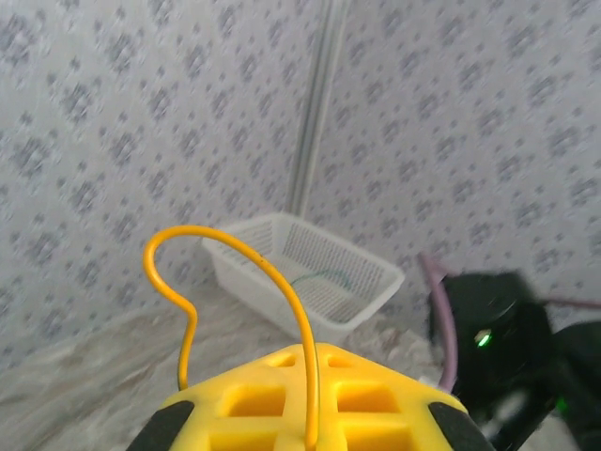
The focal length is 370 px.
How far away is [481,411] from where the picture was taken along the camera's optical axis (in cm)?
25.1

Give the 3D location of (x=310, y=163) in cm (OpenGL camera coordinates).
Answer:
(1.2, 15.0, -87.6)

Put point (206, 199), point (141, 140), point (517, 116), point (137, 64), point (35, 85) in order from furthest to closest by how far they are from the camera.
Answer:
point (206, 199), point (517, 116), point (141, 140), point (137, 64), point (35, 85)

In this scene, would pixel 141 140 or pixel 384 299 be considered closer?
pixel 141 140

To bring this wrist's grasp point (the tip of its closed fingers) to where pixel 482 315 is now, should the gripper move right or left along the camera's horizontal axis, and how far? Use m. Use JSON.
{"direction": "right", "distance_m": 0.108}

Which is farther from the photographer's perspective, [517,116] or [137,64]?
[517,116]

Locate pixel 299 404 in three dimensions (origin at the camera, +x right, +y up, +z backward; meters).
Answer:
(-0.001, -0.031, -0.063)

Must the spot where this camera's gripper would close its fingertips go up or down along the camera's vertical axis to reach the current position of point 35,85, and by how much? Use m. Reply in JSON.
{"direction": "up", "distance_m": 0.197}

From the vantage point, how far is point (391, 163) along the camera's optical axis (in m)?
0.767

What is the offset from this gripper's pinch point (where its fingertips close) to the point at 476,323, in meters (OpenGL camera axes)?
(0.103, -0.024, -0.129)

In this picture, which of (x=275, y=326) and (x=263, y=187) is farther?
(x=263, y=187)

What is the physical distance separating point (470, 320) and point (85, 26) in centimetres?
51.3

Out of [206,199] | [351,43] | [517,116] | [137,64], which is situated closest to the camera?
[137,64]

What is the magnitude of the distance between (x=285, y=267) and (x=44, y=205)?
50.3 centimetres

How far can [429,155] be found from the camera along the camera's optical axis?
71.5cm

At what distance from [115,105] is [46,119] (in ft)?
0.282

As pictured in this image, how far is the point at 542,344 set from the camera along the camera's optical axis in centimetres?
23.2

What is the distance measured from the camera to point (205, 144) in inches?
25.53

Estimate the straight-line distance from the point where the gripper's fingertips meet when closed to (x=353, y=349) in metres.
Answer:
0.620

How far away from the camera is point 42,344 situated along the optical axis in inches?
21.70

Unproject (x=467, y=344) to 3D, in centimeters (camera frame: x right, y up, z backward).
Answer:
(10.1, -7.4, -22.8)

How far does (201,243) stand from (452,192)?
50.2cm

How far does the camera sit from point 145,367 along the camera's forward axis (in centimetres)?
55.3

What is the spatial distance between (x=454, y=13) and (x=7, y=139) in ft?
2.264

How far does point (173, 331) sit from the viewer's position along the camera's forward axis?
63.0 centimetres

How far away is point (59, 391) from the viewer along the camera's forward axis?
0.493 m

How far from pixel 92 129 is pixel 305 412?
537 mm
